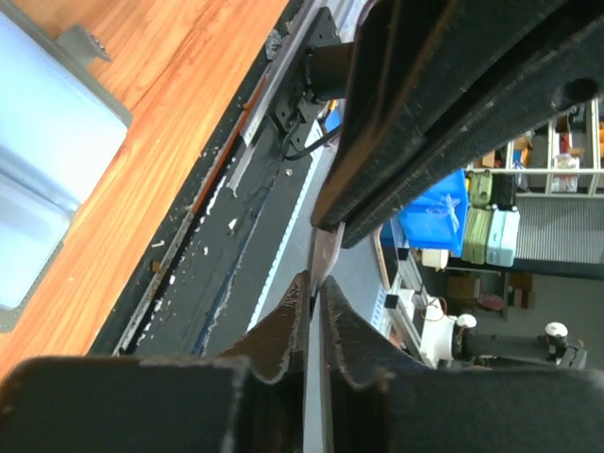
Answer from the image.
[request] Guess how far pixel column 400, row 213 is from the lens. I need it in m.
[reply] 0.810 meters
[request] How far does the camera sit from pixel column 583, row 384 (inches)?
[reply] 1.2 inches
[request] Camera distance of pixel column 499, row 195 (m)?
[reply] 4.260 meters
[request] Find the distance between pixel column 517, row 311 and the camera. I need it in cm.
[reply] 434.4 centimeters
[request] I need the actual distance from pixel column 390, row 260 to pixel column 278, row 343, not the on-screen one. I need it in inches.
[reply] 28.9 inches
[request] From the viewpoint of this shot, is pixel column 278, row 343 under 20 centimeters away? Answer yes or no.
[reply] yes
